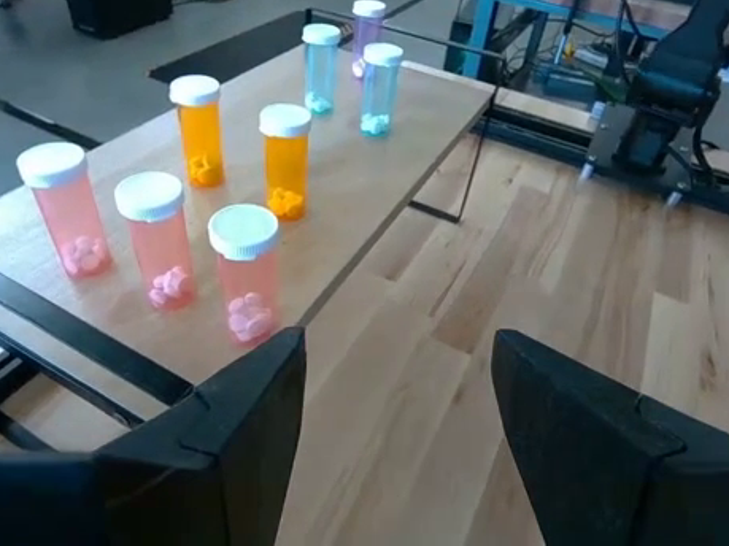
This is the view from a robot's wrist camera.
Operator: Does the pink bottle located at (148, 191) measure less than 1 cm from side to side? (Y/N)
Robot: N
Operator: What's the camera's distance to the pink bottle located at (148, 191)? Round it. Tell me briefly.
Robot: The pink bottle located at (148, 191) has a depth from the camera of 21 cm.
